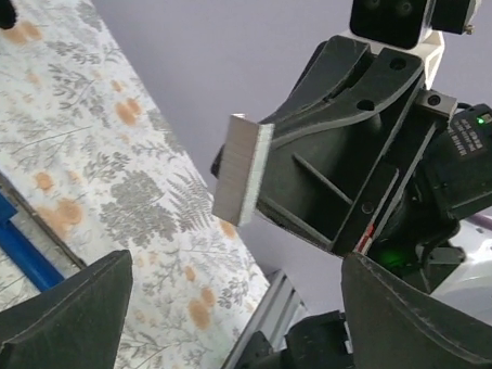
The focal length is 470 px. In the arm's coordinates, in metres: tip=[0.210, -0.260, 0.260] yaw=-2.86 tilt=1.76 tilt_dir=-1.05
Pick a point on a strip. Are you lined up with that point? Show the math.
Strip: at (244, 168)
Spot straight below the gripper: below the image
Offset right in the image: about -0.016 m
Offset up in the image: about 0.019 m
Image right, in the arm's axes = (cos(yaw), sin(yaw)) = (cos(-2.86), sin(-2.86)) = (-0.961, -0.278)
Image up, in the arm's axes = (-sin(yaw), cos(yaw)) = (0.278, -0.961)
Move = offset right * image right + offset up * image up = -0.016 * (-0.961, -0.278) + 0.019 * (0.278, -0.961) = (0.021, -0.014) m
Target = tip + move = (0.210, -0.260) + (0.021, -0.014) = (0.231, -0.274) m
Length of the move = sqrt(0.021^2 + (-0.014)^2) = 0.025 m
Lined up (within 0.02 m)? 0.025 >= 0.02, so no
